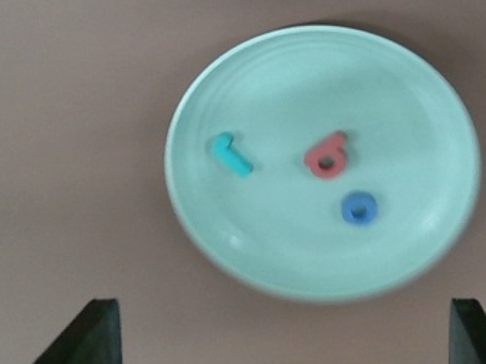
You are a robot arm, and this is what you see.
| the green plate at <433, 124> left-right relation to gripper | Right |
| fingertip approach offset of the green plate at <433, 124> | 19.1 cm |
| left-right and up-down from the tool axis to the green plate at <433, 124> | Right 8.0 cm, then up 3.0 cm |
